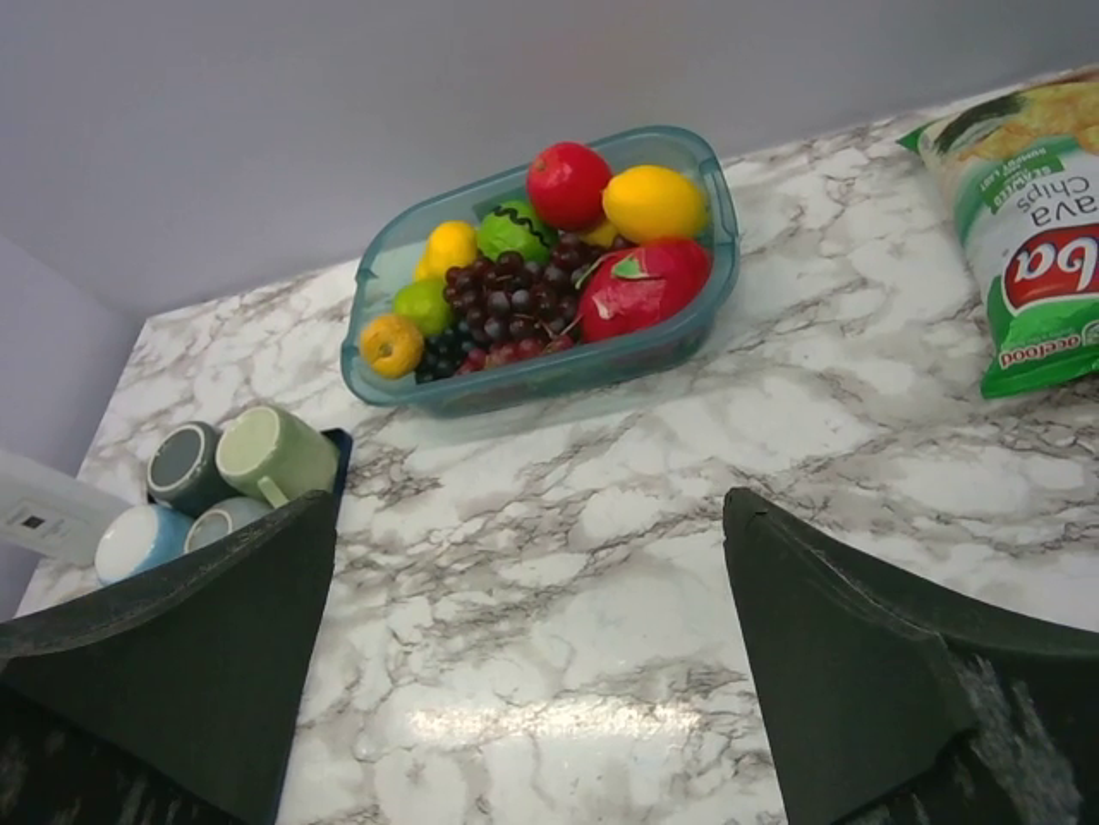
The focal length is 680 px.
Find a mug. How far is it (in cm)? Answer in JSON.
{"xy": [272, 456], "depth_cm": 59.7}
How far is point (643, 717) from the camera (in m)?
0.46
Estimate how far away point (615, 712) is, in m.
0.47
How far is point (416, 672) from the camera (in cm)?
53.8
